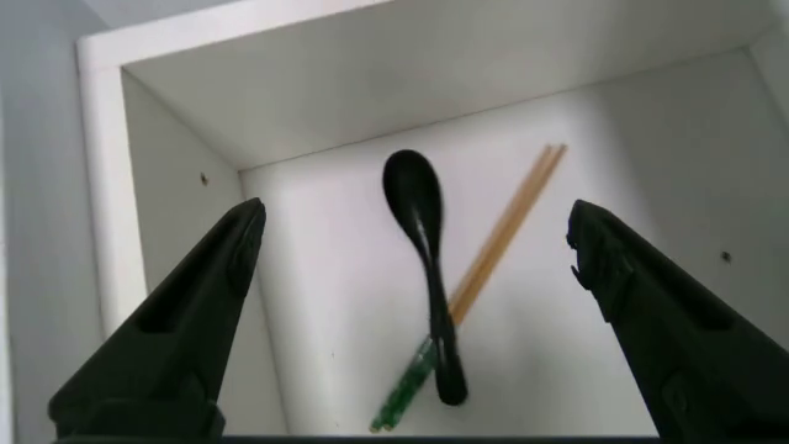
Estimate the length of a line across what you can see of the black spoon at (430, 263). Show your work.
True size ≈ 17.4 cm
Edges: (402, 150), (464, 399)
Size in the image = √((464 − 402)² + (399 − 150)²) = 257 px
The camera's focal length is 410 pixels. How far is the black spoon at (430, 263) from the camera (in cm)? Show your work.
Distance = focal length × true size ÷ size in the image = 410 × 17.4 ÷ 257 = 27.8 cm
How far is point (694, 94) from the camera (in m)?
0.292
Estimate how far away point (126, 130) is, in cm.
18.6
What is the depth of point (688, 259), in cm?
27.1
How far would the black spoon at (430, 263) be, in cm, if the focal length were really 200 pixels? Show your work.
Distance = focal length × true size ÷ size in the image = 200 × 17.4 ÷ 257 = 13.5 cm
